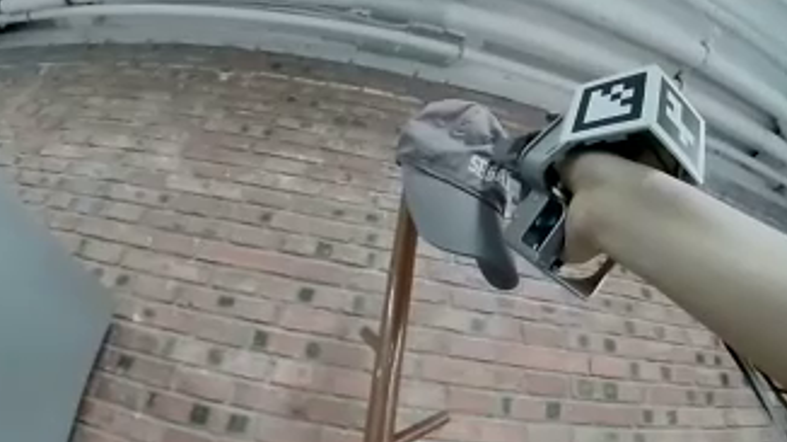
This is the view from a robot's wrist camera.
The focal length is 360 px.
### Depth of the brim located at 455,221 from the viewer? Report lengths in mm. Just the number.
347

### Please, the length of the brim located at 455,221? Report lengths in mm. Just the number.
130

